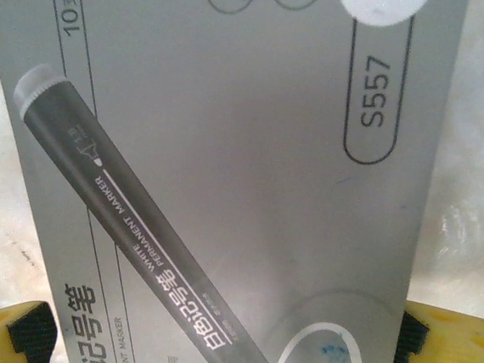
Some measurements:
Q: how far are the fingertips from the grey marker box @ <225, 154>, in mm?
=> 52
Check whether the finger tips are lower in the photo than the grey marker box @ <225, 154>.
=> yes
